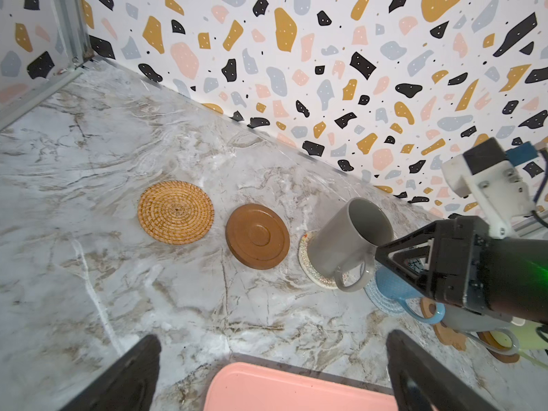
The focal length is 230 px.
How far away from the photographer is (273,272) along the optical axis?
362mm

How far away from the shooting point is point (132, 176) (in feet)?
1.164

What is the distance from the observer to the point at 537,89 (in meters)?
0.456

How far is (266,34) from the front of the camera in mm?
440

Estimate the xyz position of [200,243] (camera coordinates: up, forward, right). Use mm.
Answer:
(-53, 339, -109)

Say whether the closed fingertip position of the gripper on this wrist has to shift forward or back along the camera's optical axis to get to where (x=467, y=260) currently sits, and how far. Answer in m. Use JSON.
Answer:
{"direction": "forward", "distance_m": 0.081}

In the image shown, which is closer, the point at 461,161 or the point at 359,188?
the point at 461,161

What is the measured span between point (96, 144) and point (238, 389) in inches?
15.20

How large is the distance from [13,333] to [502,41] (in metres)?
0.772

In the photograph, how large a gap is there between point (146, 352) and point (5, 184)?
354mm

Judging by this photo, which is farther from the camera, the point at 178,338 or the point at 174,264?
the point at 174,264

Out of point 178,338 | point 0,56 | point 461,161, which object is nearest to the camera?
point 461,161

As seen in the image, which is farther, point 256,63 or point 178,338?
point 256,63

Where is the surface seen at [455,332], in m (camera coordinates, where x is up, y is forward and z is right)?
(-0.231, 0.439, 0.352)

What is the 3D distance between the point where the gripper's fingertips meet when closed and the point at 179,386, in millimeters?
220

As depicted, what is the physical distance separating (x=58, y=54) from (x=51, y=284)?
0.442 m

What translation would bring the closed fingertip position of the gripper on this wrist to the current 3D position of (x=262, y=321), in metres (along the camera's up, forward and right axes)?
(-0.095, 0.221, -0.015)

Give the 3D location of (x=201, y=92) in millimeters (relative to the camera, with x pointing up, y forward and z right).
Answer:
(235, 529, -163)

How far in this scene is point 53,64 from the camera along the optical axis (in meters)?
0.449

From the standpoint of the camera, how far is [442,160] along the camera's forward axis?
58.3cm

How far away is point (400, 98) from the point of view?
1.626 ft

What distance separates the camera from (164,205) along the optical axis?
343mm

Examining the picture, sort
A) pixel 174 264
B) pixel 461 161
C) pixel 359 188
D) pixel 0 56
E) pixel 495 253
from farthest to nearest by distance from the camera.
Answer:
pixel 359 188 → pixel 0 56 → pixel 174 264 → pixel 461 161 → pixel 495 253

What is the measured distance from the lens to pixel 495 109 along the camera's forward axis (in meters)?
0.489

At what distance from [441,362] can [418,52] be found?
52.1 centimetres

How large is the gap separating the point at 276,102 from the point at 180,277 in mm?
401

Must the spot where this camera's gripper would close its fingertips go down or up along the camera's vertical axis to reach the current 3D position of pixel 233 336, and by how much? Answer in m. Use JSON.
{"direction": "down", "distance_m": 0.102}
